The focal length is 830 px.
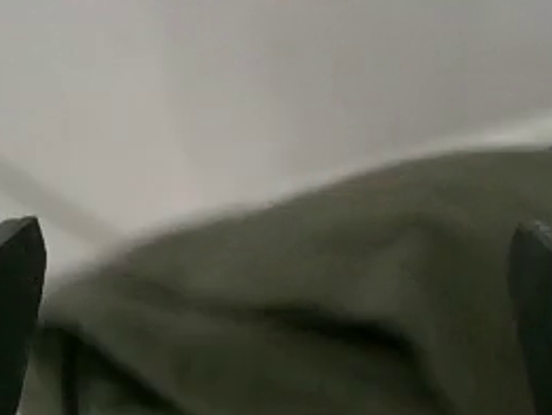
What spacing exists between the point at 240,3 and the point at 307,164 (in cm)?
10.7

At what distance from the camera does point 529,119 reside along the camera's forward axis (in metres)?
0.42

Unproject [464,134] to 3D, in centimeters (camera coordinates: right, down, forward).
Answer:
(9.3, -3.9, 42.0)

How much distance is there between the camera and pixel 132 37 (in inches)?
13.96

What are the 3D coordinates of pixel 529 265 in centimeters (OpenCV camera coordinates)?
(4.2, 0.9, 13.8)

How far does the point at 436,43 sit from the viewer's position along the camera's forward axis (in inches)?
14.76

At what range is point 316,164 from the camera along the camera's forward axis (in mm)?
429

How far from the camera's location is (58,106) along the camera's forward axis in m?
0.38

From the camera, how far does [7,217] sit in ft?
1.45

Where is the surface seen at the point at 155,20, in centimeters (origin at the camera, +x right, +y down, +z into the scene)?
(-5.2, -8.0, 35.0)

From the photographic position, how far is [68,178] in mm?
422

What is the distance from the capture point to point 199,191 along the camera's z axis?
0.44 meters

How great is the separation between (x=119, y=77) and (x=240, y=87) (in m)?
0.06

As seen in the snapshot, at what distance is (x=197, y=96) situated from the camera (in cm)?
38.6
